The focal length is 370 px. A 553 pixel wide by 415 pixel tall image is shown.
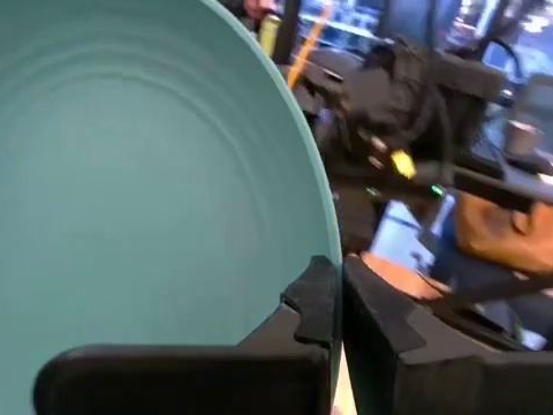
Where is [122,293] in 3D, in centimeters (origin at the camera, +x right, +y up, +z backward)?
(-6.3, -3.5, -15.5)

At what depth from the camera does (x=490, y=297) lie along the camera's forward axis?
0.595 metres

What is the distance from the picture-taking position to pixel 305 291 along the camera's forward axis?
0.080 meters

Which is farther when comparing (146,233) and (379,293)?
(146,233)

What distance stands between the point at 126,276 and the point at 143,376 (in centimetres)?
12.9

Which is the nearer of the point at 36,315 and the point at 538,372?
the point at 538,372

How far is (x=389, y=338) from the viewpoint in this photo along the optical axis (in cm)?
6.0

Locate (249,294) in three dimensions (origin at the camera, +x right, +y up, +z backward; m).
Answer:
(-0.010, -0.032, -0.137)

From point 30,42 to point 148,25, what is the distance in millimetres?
51

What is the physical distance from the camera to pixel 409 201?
0.327 meters

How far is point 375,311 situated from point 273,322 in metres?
0.019

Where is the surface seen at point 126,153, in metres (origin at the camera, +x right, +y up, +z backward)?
(-0.060, 0.021, -0.151)

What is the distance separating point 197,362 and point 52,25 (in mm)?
158

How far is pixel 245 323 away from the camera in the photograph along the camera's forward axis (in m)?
0.136

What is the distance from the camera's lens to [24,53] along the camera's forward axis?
149mm

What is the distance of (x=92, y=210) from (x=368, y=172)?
21.4cm

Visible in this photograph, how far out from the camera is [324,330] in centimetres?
6.4

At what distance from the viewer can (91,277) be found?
15.8 cm

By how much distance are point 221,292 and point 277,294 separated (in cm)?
2.4

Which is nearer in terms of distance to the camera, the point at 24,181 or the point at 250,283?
the point at 250,283

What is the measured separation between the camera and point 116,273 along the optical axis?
0.156 m

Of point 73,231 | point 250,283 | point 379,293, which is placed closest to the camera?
point 379,293

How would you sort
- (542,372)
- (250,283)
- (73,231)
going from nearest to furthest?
(542,372), (250,283), (73,231)
